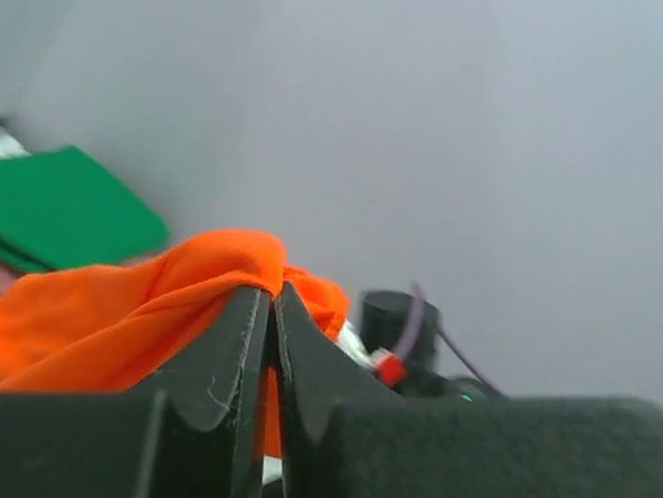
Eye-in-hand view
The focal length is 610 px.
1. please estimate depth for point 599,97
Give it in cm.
66.3
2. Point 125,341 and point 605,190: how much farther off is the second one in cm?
56.1
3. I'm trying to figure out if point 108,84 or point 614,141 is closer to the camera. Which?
point 614,141
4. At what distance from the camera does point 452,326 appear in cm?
80.7
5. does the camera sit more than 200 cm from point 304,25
No
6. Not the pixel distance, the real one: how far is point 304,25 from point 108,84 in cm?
30.2
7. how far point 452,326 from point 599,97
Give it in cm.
32.5
